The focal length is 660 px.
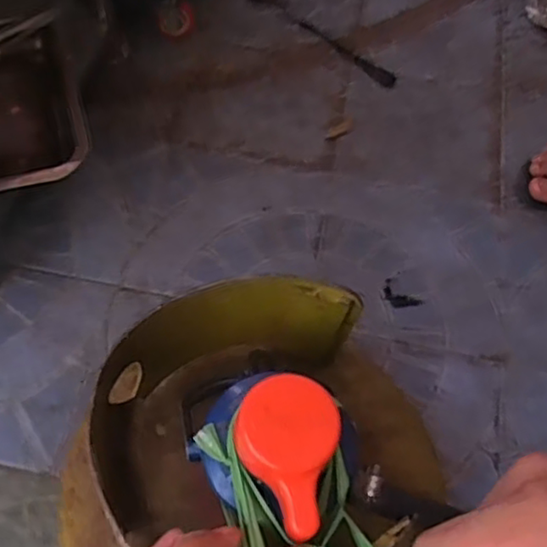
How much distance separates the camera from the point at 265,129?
0.789 meters

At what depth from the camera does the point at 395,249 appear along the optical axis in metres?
0.711

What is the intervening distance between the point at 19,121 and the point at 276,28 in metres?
0.371

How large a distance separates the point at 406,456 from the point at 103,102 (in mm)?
555

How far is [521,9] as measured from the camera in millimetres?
914

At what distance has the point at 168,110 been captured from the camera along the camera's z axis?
782mm

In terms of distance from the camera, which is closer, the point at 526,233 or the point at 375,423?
the point at 375,423

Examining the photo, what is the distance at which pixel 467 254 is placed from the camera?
2.325ft

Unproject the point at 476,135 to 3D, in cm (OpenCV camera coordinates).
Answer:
(24.9, -17.0, 82.0)

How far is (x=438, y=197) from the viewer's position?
0.731 m

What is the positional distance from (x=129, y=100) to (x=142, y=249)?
0.202 metres

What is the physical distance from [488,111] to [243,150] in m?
0.318

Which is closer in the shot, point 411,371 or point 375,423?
point 375,423

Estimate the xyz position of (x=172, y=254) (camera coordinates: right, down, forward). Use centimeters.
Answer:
(-10.7, -2.0, 69.3)

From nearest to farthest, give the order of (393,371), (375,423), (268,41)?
(375,423) < (393,371) < (268,41)

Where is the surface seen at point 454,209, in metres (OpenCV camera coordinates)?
(0.199, -0.070, 0.733)

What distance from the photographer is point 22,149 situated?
26.55 inches

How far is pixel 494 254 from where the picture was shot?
28.05 inches

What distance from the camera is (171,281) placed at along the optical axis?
67.3 cm

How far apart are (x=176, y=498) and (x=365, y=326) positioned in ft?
1.076

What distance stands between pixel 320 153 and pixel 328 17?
23.7 centimetres

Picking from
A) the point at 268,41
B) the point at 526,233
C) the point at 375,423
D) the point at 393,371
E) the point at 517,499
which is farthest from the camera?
the point at 268,41

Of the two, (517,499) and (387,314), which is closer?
(517,499)
